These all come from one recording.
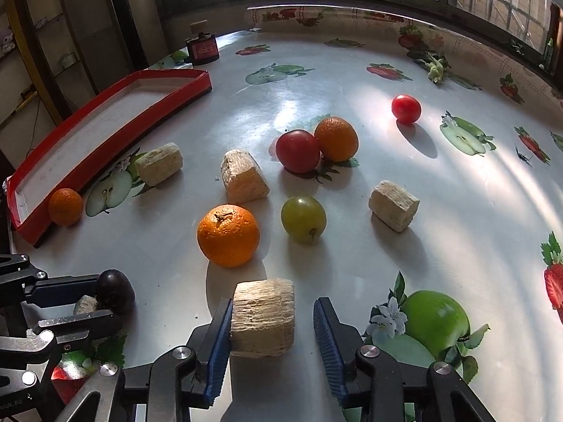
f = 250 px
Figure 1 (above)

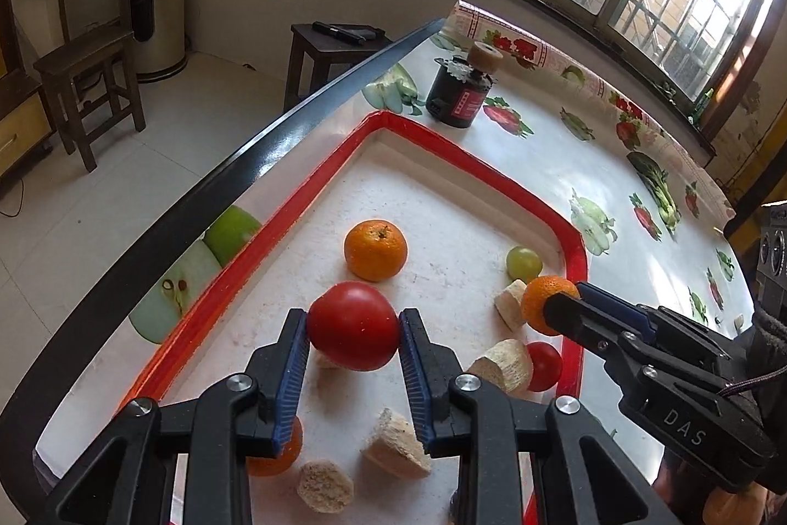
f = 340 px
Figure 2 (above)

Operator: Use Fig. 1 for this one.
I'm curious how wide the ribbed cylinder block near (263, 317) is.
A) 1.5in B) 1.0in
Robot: B
